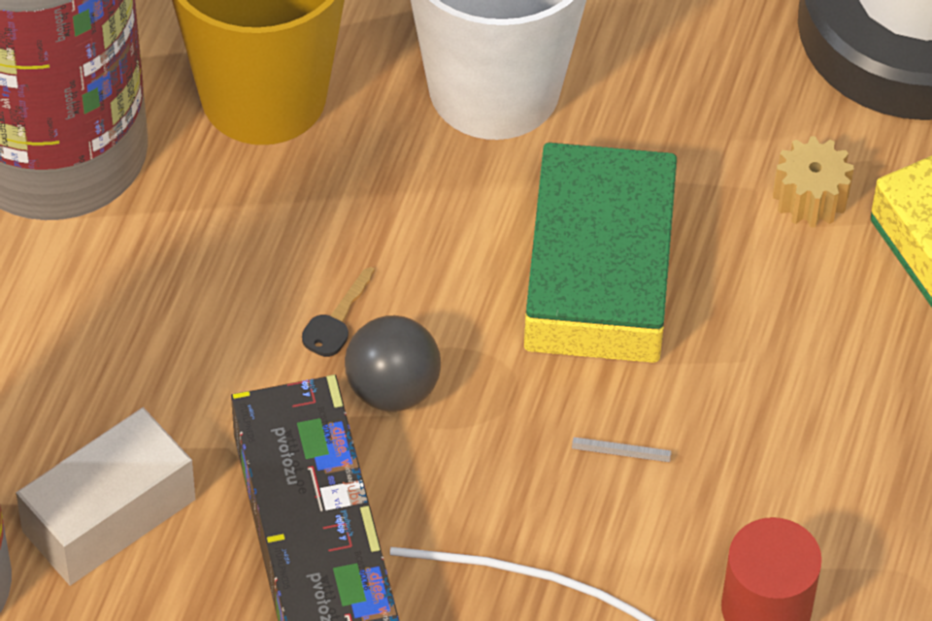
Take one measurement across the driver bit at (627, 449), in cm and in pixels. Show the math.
Physical span: about 4.4 cm
Opposite edges: (572, 442), (670, 456)
Span in the image = sqrt((670 - 572)^2 + (456 - 442)^2) = 99 px
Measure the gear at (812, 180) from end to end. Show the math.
Physical span: about 3.5 cm
Opposite edges: (805, 219), (819, 144)
Span in the image = sqrt((819 - 805)^2 + (219 - 144)^2) = 76 px
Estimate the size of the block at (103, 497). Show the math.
Physical span: about 7.6 cm
Opposite edges: (34, 545), (178, 446)
Span in the image = sqrt((178 - 34)^2 + (545 - 446)^2) = 175 px
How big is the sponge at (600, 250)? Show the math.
Physical span: about 9.9 cm
Opposite edges: (591, 356), (610, 148)
Span in the image = sqrt((610 - 591)^2 + (356 - 148)^2) = 209 px
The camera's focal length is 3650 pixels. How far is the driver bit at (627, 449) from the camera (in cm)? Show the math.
Depth = focal length * physical span / span in the image = 3650 * 4.4 / 99 = 162.2 cm
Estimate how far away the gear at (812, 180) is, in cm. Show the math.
Depth = focal length * physical span / span in the image = 3650 * 3.5 / 76 = 168.1 cm
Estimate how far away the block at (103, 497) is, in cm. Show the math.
Depth = focal length * physical span / span in the image = 3650 * 7.6 / 175 = 158.5 cm
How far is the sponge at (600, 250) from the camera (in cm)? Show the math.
Depth = focal length * physical span / span in the image = 3650 * 9.9 / 209 = 172.9 cm
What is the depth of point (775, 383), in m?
1.638
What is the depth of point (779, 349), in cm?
164.9
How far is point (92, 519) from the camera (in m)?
1.552
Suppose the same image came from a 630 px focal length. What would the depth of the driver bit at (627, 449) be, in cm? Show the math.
Depth = focal length * physical span / span in the image = 630 * 4.4 / 99 = 28.0 cm
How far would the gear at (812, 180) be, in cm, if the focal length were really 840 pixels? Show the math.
Depth = focal length * physical span / span in the image = 840 * 3.5 / 76 = 38.7 cm
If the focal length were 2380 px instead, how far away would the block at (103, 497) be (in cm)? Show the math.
Depth = focal length * physical span / span in the image = 2380 * 7.6 / 175 = 103.4 cm
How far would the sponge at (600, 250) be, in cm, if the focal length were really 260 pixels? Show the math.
Depth = focal length * physical span / span in the image = 260 * 9.9 / 209 = 12.3 cm
